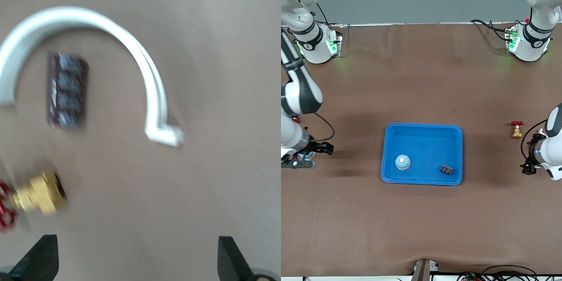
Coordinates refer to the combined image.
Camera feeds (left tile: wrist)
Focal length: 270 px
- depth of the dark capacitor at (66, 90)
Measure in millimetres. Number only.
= 237
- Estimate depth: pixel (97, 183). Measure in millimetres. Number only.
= 274
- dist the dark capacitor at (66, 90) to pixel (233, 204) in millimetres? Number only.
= 179
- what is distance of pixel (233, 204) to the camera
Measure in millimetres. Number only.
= 240
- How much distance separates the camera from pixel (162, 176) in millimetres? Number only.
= 254
